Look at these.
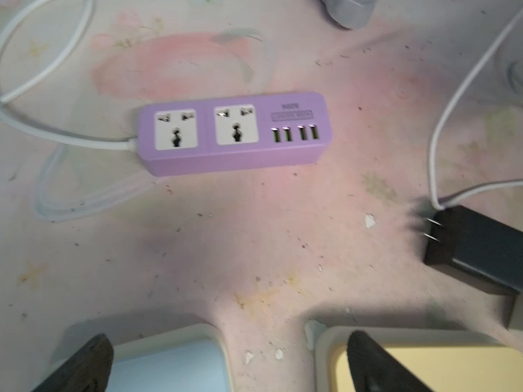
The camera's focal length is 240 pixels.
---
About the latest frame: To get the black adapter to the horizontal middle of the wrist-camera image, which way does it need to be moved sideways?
left
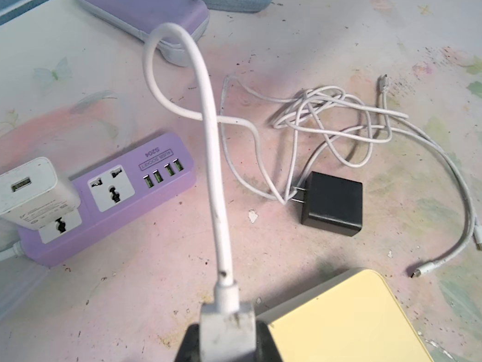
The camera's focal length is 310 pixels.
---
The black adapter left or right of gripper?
right
